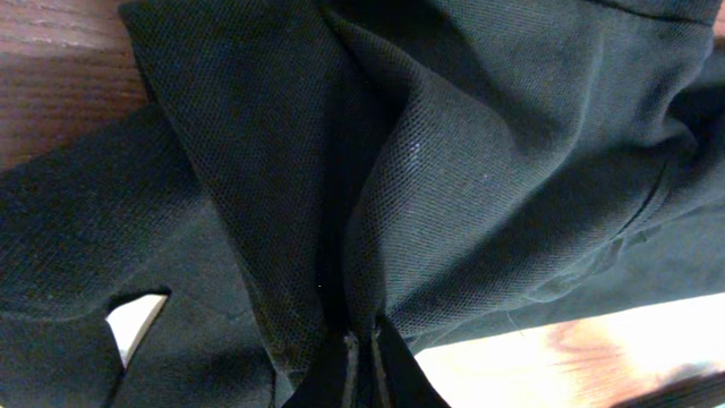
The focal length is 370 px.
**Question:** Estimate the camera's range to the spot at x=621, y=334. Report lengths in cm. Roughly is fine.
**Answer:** 31

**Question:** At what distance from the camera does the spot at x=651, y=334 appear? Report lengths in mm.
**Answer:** 337

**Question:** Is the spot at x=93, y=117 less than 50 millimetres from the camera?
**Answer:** no

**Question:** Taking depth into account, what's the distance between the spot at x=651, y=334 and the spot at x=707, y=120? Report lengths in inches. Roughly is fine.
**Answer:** 9

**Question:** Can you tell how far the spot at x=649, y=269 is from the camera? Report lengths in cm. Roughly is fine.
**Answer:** 27

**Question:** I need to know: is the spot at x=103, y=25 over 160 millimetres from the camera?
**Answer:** no

